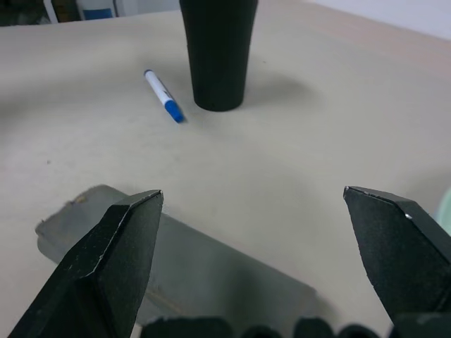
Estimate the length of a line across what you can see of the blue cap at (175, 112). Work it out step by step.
Physical size: about 2.5 cm
Opposite edges: (167, 101), (182, 121)
Size in the image = sqrt((182 - 167)^2 + (121 - 101)^2) = 25 px
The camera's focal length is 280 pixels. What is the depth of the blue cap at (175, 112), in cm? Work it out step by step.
Distance = focal length * physical size / size in the image = 280 * 2.5 / 25 = 28.0 cm
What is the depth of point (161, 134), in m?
0.274
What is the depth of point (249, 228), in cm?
19.3
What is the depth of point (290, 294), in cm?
13.7
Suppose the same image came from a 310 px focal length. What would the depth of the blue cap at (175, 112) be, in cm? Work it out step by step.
Distance = focal length * physical size / size in the image = 310 * 2.5 / 25 = 31.0 cm
